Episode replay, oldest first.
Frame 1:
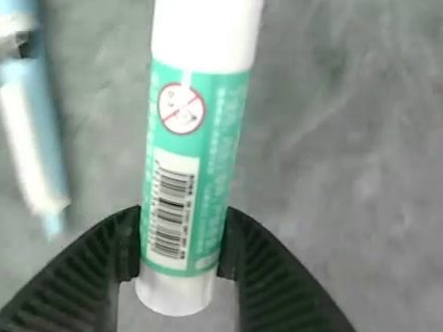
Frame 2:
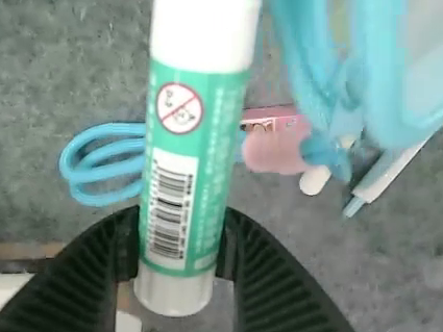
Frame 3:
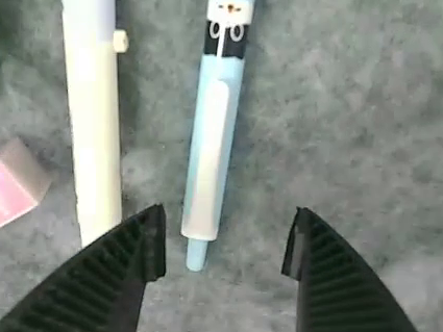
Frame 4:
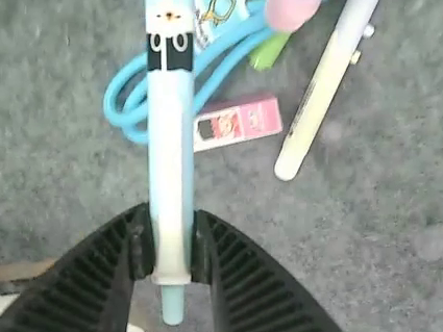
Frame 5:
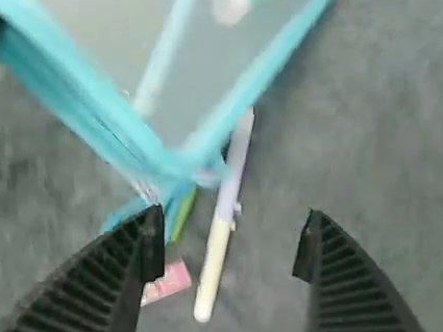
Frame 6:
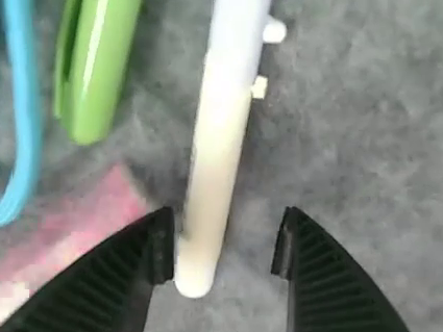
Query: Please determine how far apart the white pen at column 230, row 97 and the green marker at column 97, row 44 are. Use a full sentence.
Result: Between the white pen at column 230, row 97 and the green marker at column 97, row 44, the distance is 3.2 cm.
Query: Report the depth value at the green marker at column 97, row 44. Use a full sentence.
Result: The green marker at column 97, row 44 has a depth from the camera of 10.0 cm.
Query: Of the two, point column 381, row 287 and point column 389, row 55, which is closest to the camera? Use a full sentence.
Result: Measured from the camera, the closer of point column 381, row 287 and point column 389, row 55 is point column 389, row 55.
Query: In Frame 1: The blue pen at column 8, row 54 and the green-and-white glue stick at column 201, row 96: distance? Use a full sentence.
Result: From the blue pen at column 8, row 54 to the green-and-white glue stick at column 201, row 96 it is 6.8 cm.
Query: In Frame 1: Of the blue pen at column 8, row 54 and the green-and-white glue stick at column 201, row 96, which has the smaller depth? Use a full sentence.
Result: In the comparison between the blue pen at column 8, row 54 and the green-and-white glue stick at column 201, row 96, the closer to the camera is the green-and-white glue stick.
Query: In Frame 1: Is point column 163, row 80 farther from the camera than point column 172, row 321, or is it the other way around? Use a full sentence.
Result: Given point column 163, row 80 and point column 172, row 321, the farther one from the lens is point column 172, row 321.
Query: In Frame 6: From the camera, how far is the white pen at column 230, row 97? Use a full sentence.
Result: The camera depth at the white pen at column 230, row 97 is 10.7 cm.
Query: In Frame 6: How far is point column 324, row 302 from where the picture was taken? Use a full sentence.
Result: From the lens, point column 324, row 302 is about 9.6 cm away.
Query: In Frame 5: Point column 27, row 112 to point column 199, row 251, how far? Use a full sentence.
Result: The straight-line distance between point column 27, row 112 and point column 199, row 251 is 13.9 cm.
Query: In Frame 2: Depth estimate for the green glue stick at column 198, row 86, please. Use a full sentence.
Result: The camera is separated from the green glue stick at column 198, row 86 by 9.6 cm.
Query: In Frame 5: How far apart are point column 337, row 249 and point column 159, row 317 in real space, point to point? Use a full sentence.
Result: Going straight from point column 337, row 249 to point column 159, row 317 covers 21.5 cm.
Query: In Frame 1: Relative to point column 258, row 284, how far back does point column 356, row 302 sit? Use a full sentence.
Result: The front-to-back separation from point column 258, row 284 back to point column 356, row 302 is 8.4 cm.
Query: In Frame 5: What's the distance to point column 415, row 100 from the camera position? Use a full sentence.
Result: The distance between the lens and point column 415, row 100 is 33.7 cm.
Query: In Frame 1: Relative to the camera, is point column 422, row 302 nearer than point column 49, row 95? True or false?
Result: False
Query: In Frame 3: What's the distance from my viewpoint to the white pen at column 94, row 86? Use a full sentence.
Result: From where the picture was taken, the white pen at column 94, row 86 is about 11.2 cm away.
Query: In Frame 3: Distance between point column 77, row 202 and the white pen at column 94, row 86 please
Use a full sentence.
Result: The straight-line distance between point column 77, row 202 and the white pen at column 94, row 86 is 3.3 cm.
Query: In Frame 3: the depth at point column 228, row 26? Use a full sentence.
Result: The estimated depth of point column 228, row 26 from the camera is 10.8 cm.
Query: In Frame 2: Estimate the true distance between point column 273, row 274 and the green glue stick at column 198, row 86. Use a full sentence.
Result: Between point column 273, row 274 and the green glue stick at column 198, row 86, the distance is 4.5 cm.
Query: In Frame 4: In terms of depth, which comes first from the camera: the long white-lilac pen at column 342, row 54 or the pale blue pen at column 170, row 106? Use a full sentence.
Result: Looking at the long white-lilac pen at column 342, row 54 and the pale blue pen at column 170, row 106, the camera sits closer to the pale blue pen.
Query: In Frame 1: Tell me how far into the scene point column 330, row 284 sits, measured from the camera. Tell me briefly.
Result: Point column 330, row 284 is at a depth of 18.3 cm.
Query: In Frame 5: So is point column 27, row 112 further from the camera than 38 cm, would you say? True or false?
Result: False
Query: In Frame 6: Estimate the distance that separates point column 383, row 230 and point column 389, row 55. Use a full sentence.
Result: A string stretched from point column 383, row 230 to point column 389, row 55 would measure 5.1 cm.
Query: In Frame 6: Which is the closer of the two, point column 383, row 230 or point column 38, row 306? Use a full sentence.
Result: In the comparison between point column 383, row 230 and point column 38, row 306, the closer to the camera is point column 38, row 306.
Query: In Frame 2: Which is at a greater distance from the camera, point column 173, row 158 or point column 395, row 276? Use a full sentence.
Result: Of point column 173, row 158 and point column 395, row 276, the camera is farther from point column 395, row 276.
